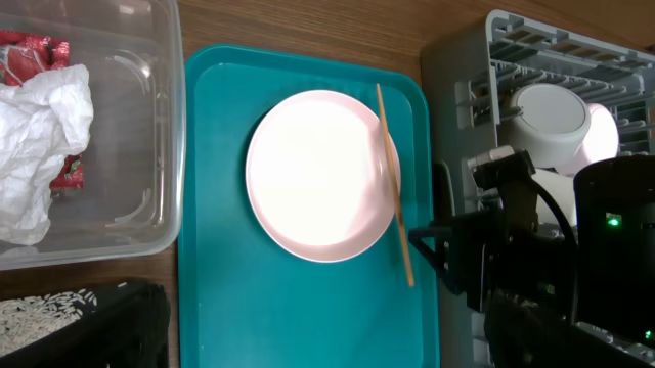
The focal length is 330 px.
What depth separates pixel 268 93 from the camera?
1.174 feet

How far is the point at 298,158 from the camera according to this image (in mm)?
364

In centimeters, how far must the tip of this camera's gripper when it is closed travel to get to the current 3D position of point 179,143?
17.1

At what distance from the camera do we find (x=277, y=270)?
1.148 feet

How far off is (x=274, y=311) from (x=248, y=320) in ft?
0.092

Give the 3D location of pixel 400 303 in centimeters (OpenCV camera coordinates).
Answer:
(9.0, 14.8, 41.6)

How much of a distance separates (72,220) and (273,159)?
7.17 inches

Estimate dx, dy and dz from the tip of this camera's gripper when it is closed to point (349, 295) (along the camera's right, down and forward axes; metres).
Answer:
(0.025, 0.095, 0.289)

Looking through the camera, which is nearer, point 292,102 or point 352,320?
point 292,102

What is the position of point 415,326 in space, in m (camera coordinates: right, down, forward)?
(0.111, 0.182, 0.424)

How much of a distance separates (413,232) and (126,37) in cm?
33.0

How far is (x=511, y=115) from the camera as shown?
41.7 cm

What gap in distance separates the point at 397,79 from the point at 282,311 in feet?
1.014

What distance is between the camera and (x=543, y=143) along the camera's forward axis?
40.7 centimetres

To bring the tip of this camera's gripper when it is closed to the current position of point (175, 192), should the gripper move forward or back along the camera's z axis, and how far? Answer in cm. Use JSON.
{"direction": "forward", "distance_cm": 12.1}

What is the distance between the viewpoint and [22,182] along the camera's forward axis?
0.210 meters

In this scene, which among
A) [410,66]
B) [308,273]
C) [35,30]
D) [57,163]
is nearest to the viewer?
[57,163]

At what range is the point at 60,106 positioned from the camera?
212 mm

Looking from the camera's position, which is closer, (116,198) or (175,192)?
(175,192)

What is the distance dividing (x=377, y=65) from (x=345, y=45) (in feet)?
0.163

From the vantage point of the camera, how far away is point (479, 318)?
0.394 meters

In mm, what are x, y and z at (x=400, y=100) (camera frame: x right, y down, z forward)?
(95, -111, 437)

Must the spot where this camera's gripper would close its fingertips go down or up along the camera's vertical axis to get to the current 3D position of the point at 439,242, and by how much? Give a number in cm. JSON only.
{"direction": "down", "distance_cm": 2.6}

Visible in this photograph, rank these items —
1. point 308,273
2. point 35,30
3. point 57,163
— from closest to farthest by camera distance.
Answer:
point 57,163 < point 35,30 < point 308,273

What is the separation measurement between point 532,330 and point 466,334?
0.387m

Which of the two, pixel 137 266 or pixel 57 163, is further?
pixel 137 266

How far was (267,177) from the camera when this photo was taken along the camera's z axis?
0.346 m
